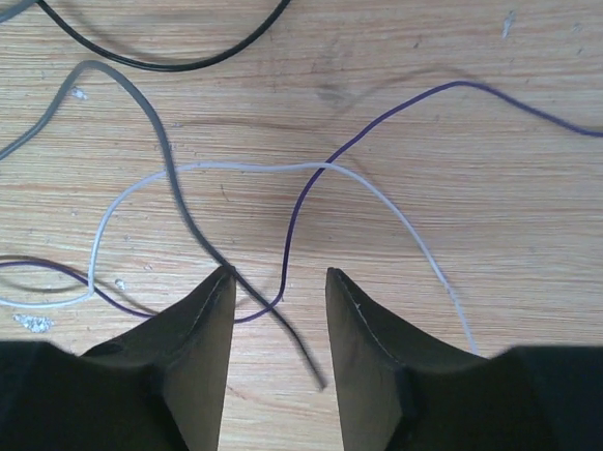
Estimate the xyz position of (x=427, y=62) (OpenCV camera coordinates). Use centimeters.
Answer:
(5.1, -6.6, 16.4)

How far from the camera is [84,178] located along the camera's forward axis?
0.555ft

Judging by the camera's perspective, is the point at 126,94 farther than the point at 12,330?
No

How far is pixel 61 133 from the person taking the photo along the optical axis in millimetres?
165

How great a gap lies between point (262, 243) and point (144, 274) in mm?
55

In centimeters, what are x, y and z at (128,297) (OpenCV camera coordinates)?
(-7.8, 3.3, 18.2)

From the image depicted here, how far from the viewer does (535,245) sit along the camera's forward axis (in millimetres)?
184

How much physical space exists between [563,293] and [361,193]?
0.11 metres

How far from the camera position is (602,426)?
30 mm

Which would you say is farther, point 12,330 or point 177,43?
point 12,330

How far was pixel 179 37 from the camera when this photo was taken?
0.16 m

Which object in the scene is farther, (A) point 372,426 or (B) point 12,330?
(B) point 12,330

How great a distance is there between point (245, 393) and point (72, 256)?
0.337 ft

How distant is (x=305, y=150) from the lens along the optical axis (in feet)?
0.56

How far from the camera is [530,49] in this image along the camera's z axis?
165mm

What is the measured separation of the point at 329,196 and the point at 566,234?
0.356 ft

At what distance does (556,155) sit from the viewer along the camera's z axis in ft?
0.57

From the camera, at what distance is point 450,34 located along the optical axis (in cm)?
16.2

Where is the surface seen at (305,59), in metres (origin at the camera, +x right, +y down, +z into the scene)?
(0.001, -0.066, 0.162)

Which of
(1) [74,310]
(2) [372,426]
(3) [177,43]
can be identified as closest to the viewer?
(2) [372,426]

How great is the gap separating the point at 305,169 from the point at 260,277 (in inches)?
2.06

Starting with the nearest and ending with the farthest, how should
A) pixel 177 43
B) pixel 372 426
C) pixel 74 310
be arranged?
1. pixel 372 426
2. pixel 177 43
3. pixel 74 310

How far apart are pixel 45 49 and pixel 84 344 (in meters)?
0.13
